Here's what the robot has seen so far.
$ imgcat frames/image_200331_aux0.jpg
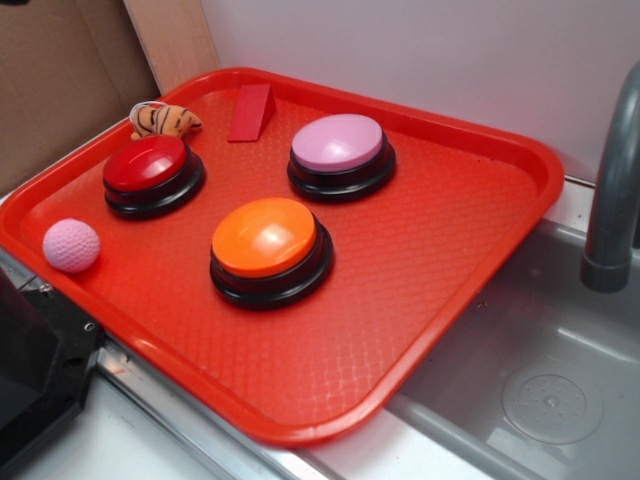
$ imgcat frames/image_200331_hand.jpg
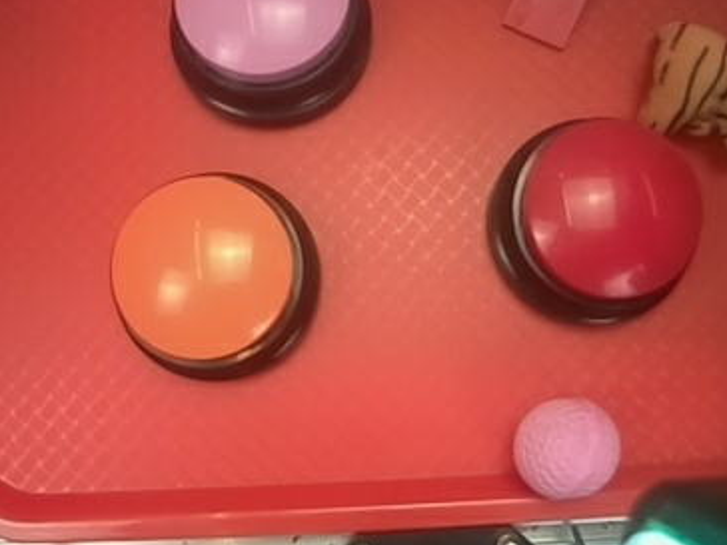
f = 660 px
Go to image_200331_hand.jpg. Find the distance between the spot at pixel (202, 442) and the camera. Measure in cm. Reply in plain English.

About 27.9 centimetres.

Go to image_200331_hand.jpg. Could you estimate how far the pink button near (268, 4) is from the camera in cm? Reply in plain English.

It's 27.5 centimetres away.

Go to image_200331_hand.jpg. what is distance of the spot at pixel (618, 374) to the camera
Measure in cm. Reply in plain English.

The depth is 28.5 centimetres.

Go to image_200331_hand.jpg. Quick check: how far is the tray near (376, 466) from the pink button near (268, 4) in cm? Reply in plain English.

Around 19.5 centimetres, point to point.

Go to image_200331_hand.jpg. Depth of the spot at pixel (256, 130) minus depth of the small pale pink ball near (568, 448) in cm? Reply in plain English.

5.8 centimetres more distance.

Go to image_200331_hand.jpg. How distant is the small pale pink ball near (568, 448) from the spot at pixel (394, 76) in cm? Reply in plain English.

Roughly 17.9 centimetres in a straight line.

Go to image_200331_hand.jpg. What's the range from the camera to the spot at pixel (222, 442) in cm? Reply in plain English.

Somewhere near 28.0 centimetres.

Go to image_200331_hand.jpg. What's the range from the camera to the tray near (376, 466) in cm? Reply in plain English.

That's 27.8 centimetres.

